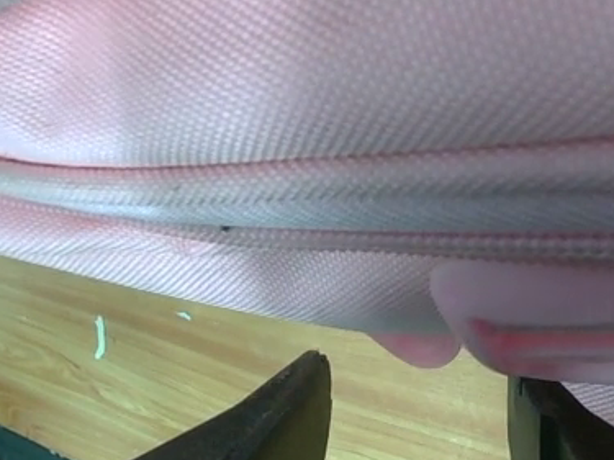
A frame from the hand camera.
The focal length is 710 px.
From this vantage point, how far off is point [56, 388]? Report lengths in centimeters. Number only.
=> 37.8
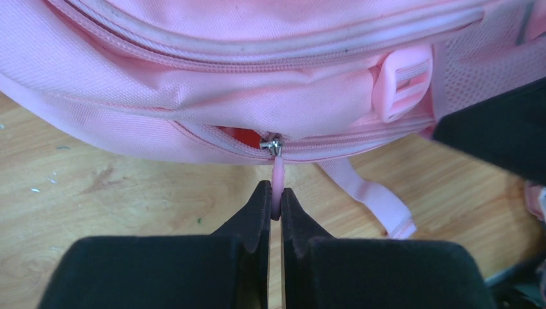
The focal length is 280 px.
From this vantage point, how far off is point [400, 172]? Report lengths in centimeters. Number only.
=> 22.3
